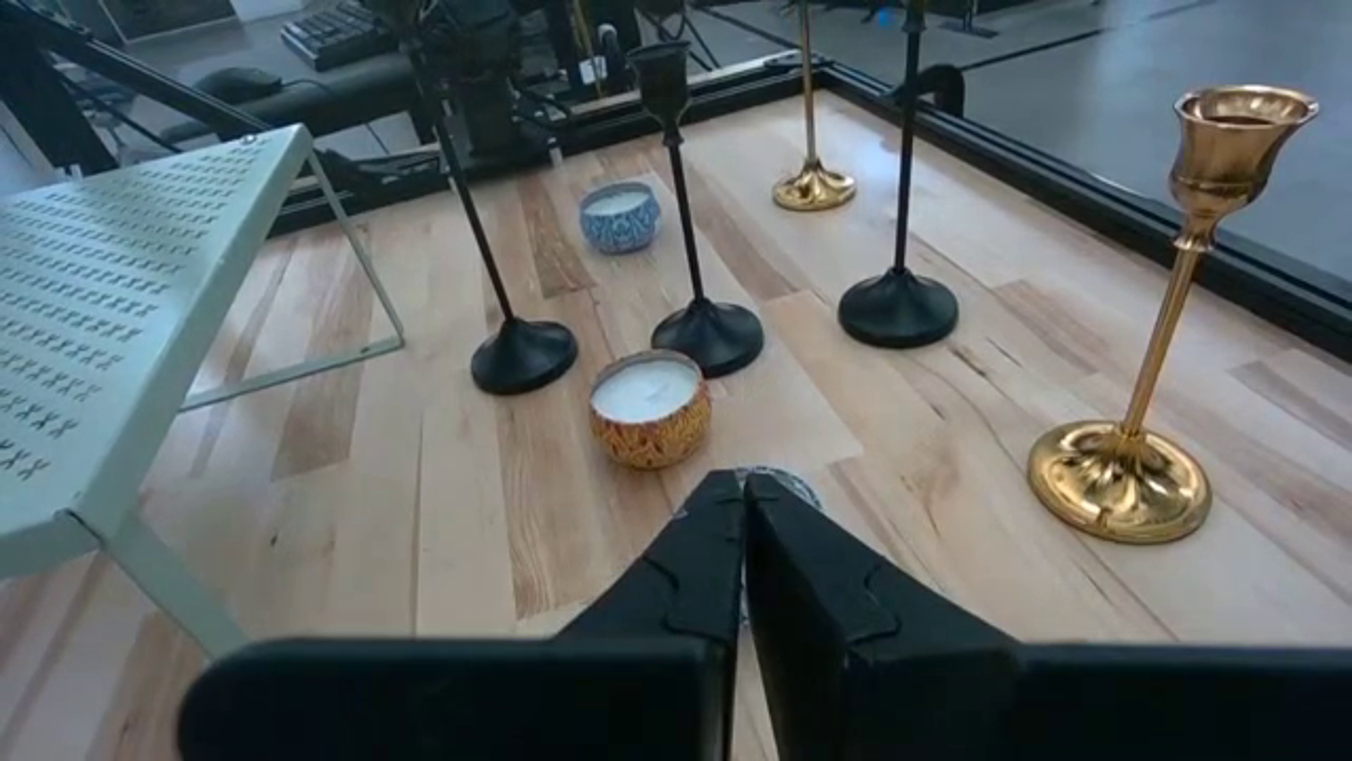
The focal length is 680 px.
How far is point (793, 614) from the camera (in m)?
0.074
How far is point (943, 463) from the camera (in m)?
0.310
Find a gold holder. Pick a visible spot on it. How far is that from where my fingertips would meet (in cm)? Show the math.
Where the fingertips would meet: pixel (744, 500), depth: about 10.9 cm
Gold holder: pixel (1141, 402), depth: about 26.1 cm
Ahead = object depth - fingertip depth = 26.1 - 10.9 = 15.2 cm
Right of the fingertips: about 16.8 cm
Down from the fingertips: about -1.1 cm
Distance = sqrt(ahead^2 + right^2 + down^2) = sqrt(15.2^2 + 16.8^2 + (-1.1)^2) = 22.7 cm
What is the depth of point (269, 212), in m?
0.306
